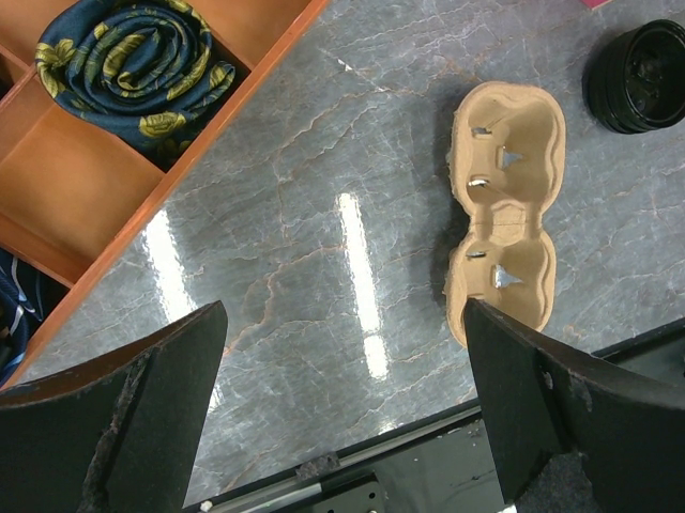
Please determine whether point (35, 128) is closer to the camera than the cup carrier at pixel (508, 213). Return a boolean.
True
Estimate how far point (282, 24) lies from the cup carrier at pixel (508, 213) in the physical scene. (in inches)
8.8 inches.
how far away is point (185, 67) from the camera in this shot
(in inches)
9.4 inches.
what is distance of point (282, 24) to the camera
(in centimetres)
29.8 centimetres.
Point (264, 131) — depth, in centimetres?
31.0 centimetres.
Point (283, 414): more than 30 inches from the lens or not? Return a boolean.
False
